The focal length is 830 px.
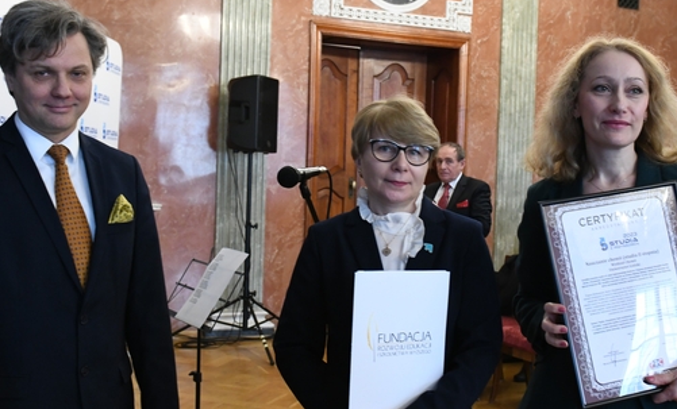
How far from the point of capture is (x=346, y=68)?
7749 millimetres

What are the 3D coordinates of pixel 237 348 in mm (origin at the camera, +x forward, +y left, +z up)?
(6469, 785, -1124)

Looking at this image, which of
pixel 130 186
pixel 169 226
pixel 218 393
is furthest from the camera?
pixel 169 226

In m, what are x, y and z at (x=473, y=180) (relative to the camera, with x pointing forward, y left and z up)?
(6.42, -1.05, 0.19)

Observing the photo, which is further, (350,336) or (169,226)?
(169,226)

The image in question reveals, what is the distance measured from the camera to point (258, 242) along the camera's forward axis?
23.6 ft

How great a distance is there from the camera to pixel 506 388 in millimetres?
5784

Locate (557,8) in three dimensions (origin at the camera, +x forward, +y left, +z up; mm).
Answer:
(8133, -2151, 1923)

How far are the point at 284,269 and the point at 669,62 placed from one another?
4.60 m

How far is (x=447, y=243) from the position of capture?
5.60ft

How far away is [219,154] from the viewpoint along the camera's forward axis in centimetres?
708

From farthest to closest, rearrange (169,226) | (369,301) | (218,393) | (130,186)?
1. (169,226)
2. (218,393)
3. (130,186)
4. (369,301)

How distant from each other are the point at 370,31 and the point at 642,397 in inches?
244

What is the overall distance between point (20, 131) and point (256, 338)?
5.20 meters

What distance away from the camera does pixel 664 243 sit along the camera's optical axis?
1593mm

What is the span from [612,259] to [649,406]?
29 centimetres

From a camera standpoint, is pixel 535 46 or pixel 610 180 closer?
pixel 610 180

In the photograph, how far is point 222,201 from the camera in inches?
278

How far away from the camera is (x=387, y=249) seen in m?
1.70

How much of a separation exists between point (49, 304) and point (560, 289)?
3.28 feet

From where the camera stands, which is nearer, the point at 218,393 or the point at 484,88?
the point at 218,393

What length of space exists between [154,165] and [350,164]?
74.0 inches

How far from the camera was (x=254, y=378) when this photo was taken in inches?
221
